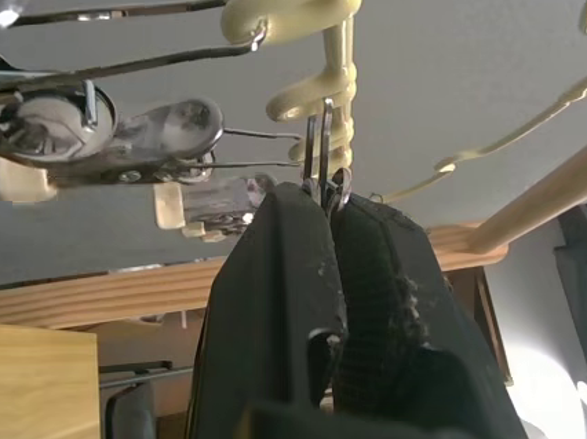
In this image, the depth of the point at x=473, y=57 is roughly 24.0 inches.
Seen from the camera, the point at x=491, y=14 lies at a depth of 22.7 inches.
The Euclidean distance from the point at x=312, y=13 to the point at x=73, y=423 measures 16.6 inches.
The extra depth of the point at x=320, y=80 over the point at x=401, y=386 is 1.4 inches.
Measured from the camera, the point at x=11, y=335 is 15.3 inches away.
